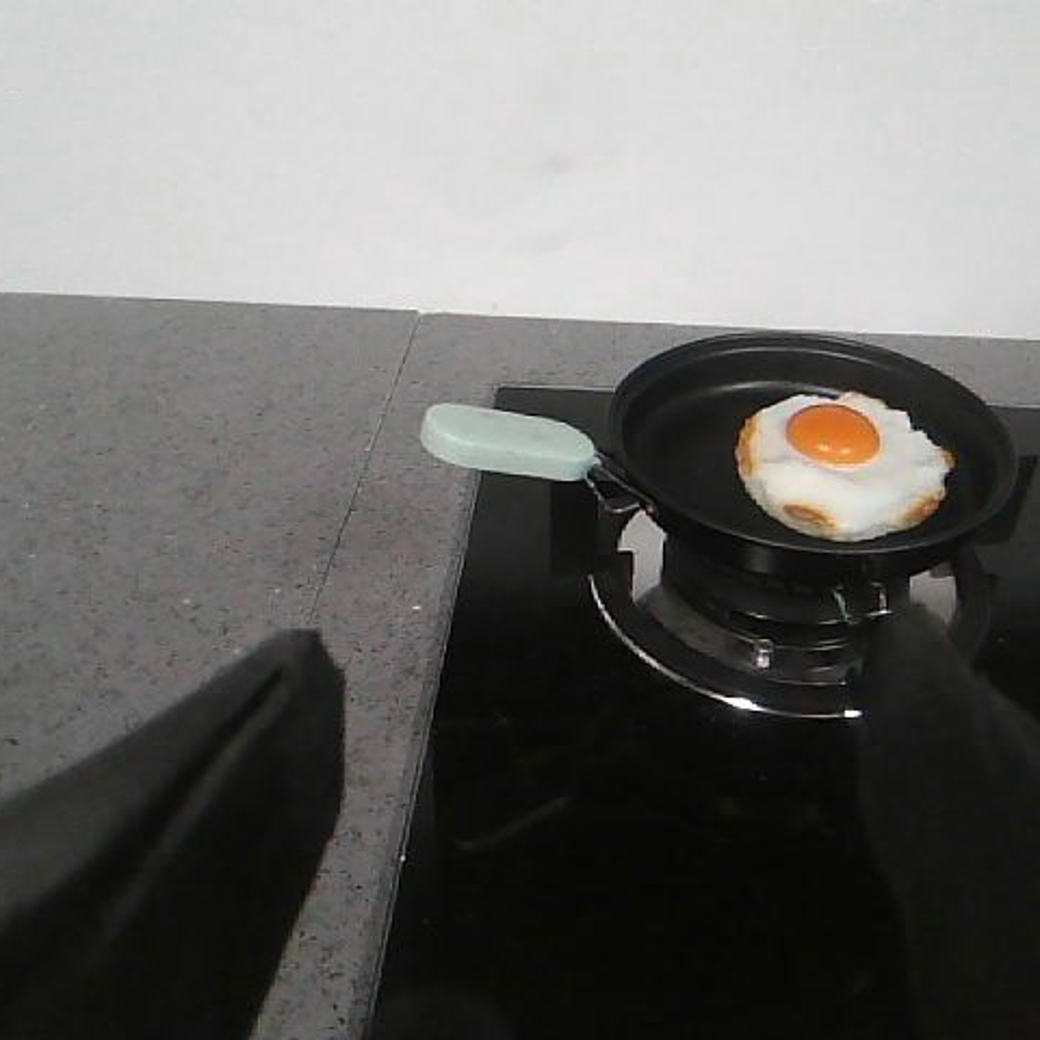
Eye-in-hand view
[request] If you widened the canvas to add room next to the egg at (837, 466) on the side away from the pale green handle, which edge would you extend, left or right?
[reply] right
[request] Suppose the frame were flipped horizontally; would the egg at (837, 466) then be leftward of the pale green handle?
[reply] yes
[request] Would the pan at (679, 410) be left of centre in a horizontally flipped copy of this image?
[reply] yes
